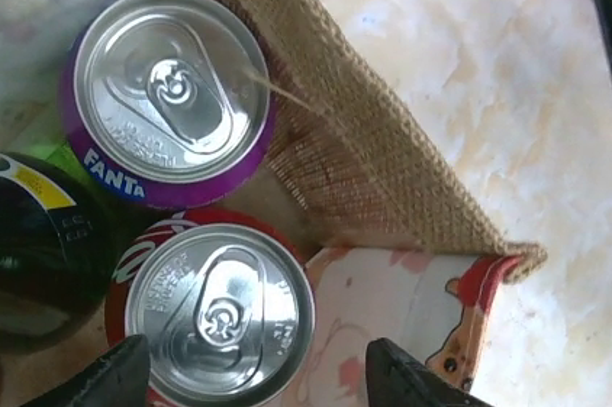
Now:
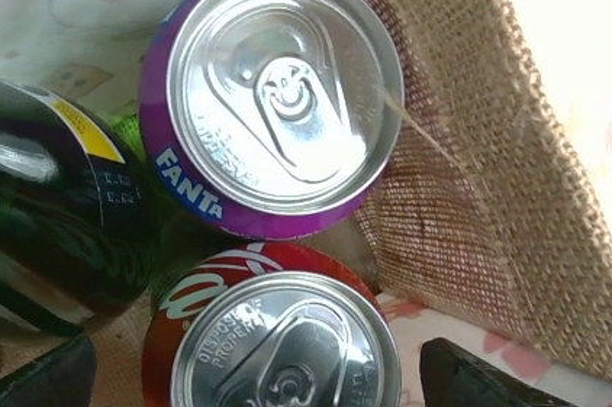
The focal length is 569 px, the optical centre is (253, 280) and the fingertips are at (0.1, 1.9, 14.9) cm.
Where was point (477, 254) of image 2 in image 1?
[363, 182]
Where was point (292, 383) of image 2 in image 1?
[223, 313]
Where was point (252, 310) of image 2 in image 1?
[181, 262]
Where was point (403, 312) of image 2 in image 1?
[335, 256]
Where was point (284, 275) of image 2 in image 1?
[200, 230]
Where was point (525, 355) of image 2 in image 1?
[416, 257]
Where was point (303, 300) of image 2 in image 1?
[220, 247]
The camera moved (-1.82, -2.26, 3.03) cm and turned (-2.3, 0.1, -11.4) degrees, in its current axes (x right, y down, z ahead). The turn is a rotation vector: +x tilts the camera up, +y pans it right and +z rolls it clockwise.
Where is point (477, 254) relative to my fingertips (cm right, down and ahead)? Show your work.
In image 1: (363, 182)
Lens distortion: small
Corrected for the turn = (363, 182) rotated by (2.3, -0.1, 11.4) degrees = (382, 182)
Shift in x = 382 - 477 = -95 px
Pixels from centre = 382 - 253 = 129 px
Depth = (focal length * move right - pixels from centre * move ahead) / shift = (569 * (-1.82) - 129 * 3.03) / (-95) = (-1035.58 - 390.87) / (-95) = -1426.45 / (-95) = 15.0 cm
Right of the camera = (x - centre x) * depth / focal length = (477 - 253) * 15.0 / 569 = 5.9 cm
Down from the camera = (y - centre y) * depth / focal length = (254 - 280) * 15.0 / 569 = -0.7 cm
Offset = (right, down, depth) - fingertips = (5.9, -0.7, 15.0) - (0.1, 1.9, 14.9) = (5.8, -2.6, 0.1) cm
Between the fingers? no
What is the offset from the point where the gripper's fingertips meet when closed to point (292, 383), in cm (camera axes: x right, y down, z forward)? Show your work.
In image 1: (223, 313)
Lens distortion: small
Corrected for the turn = (223, 313) rotated by (2.3, -0.1, 11.4) degrees = (218, 284)
Shift in y = 284 - 383 = -99 px
Pixels from centre = 284 - 280 = 4 px
Depth = (focal length * move down - pixels from centre * move ahead) / shift = (569 * (-2.26) - 4 * 3.03) / (-99) = (-1285.94 - 12.12) / (-99) = -1298.06 / (-99) = 13.1 cm
Right of the camera = (x - centre x) * depth / focal length = (292 - 253) * 13.1 / 569 = 0.9 cm
Down from the camera = (y - centre y) * depth / focal length = (383 - 280) * 13.1 / 569 = 2.4 cm
Offset = (right, down, depth) - fingertips = (0.9, 2.4, 13.1) - (0.1, 1.9, 14.9) = (0.8, 0.5, -1.8) cm
Between the fingers? maybe
